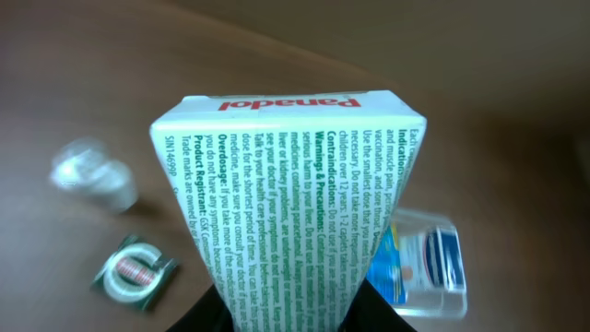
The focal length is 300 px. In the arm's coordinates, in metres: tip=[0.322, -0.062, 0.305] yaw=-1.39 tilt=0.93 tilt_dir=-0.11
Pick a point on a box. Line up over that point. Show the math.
Box: at (288, 165)
Going straight down, the gripper lands at: (292, 272)
Error right in the image ≈ -0.018 m
Error up in the image ≈ 0.016 m
Image right, in the arm's axes = (cos(yaw), sin(yaw)) = (cos(-1.39), sin(-1.39)) = (0.180, -0.984)
Image up, in the arm's axes = (-sin(yaw), cos(yaw)) = (0.984, 0.180)
Move = error right × image right + error up × image up = -0.018 × (0.180, -0.984) + 0.016 × (0.984, 0.180) = (0.013, 0.021) m
New position = tip + move = (0.322, -0.062) + (0.013, 0.021) = (0.335, -0.041) m
Length of the move = √(0.013² + 0.021²) = 0.025 m
Lined up to begin with (within 0.02 m)? 0.025 ≥ 0.02, so no
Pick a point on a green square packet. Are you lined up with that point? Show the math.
Green square packet: at (132, 278)
Going straight down, the gripper lands at: (292, 272)
Error right in the image ≈ -0.080 m
Error up in the image ≈ 0.013 m
Image right, in the arm's axes = (cos(yaw), sin(yaw)) = (cos(-1.39), sin(-1.39)) = (0.180, -0.984)
Image up, in the arm's axes = (-sin(yaw), cos(yaw)) = (0.984, 0.180)
Move = error right × image right + error up × image up = -0.080 × (0.180, -0.984) + 0.013 × (0.984, 0.180) = (-0.002, 0.081) m
New position = tip + move = (0.322, -0.062) + (-0.002, 0.081) = (0.320, 0.019) m
Length of the move = √((-0.002)² + 0.081²) = 0.081 m
Lined up (within 0.02 m)? 0.081 ≥ 0.02, so no
